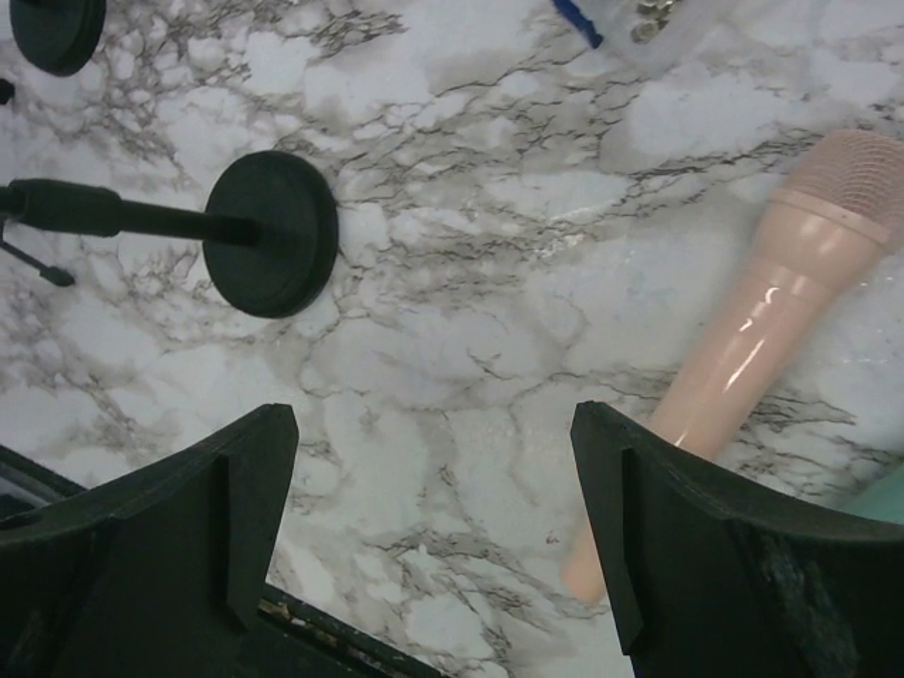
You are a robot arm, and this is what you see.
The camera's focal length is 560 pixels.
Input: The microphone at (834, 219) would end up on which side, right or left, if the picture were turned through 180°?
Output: Left
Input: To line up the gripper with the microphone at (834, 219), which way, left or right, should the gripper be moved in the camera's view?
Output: Right
